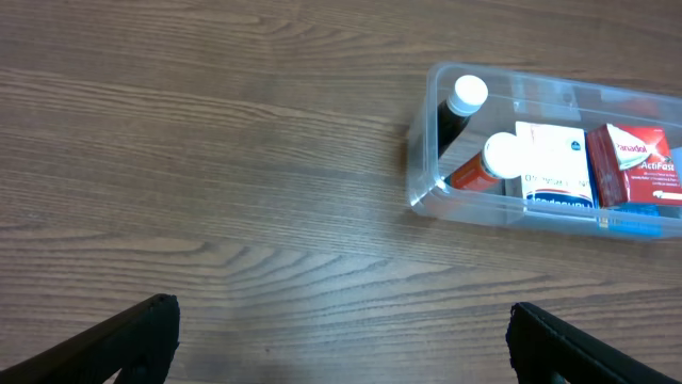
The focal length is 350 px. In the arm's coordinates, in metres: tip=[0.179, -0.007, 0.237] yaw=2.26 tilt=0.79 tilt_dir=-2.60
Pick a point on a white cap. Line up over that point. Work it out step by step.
White cap: at (467, 97)
Spot straight below the gripper: (303, 310)
Gap right in the image ≈ 0.124 m
Gap up in the image ≈ 0.170 m
Image right, in the arm's axes = (cos(yaw), sin(yaw)) = (cos(2.26), sin(2.26)) = (-0.636, 0.772)
Image up, in the arm's axes = (-sin(yaw), cos(yaw)) = (-0.772, -0.636)
Move = gap right × image right + gap up × image up = 0.124 × (-0.636, 0.772) + 0.170 × (-0.772, -0.636) = (-0.210, -0.012) m
Target = tip + move = (0.179, -0.007) + (-0.210, -0.012) = (-0.031, -0.019) m
Length of the move = √((-0.210)² + (-0.012)²) = 0.210 m
Lined up already (within 0.02 m)? 0.210 ≥ 0.02, so no
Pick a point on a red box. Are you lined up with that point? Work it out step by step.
Red box: at (633, 166)
Spot straight below the gripper: (303, 310)
Gap right in the image ≈ 0.323 m
Gap up in the image ≈ 0.138 m
Image right, in the arm's axes = (cos(yaw), sin(yaw)) = (cos(2.26), sin(2.26)) = (-0.636, 0.772)
Image up, in the arm's axes = (-sin(yaw), cos(yaw)) = (-0.772, -0.636)
Move = gap right × image right + gap up × image up = 0.323 × (-0.636, 0.772) + 0.138 × (-0.772, -0.636) = (-0.312, 0.162) m
Target = tip + move = (0.179, -0.007) + (-0.312, 0.162) = (-0.133, 0.155) m
Length of the move = √((-0.312)² + 0.162²) = 0.352 m
Lined up (within 0.02 m)? 0.352 ≥ 0.02, so no
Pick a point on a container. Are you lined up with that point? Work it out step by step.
Container: at (531, 97)
Spot straight below the gripper: (303, 310)
Gap right in the image ≈ 0.219 m
Gap up in the image ≈ 0.206 m
Image right, in the arm's axes = (cos(yaw), sin(yaw)) = (cos(2.26), sin(2.26)) = (-0.636, 0.772)
Image up, in the arm's axes = (-sin(yaw), cos(yaw)) = (-0.772, -0.636)
Move = gap right × image right + gap up × image up = 0.219 × (-0.636, 0.772) + 0.206 × (-0.772, -0.636) = (-0.298, 0.038) m
Target = tip + move = (0.179, -0.007) + (-0.298, 0.038) = (-0.119, 0.031) m
Length of the move = √((-0.298)² + 0.038²) = 0.300 m
Lined up (within 0.02 m)? 0.300 ≥ 0.02, so no
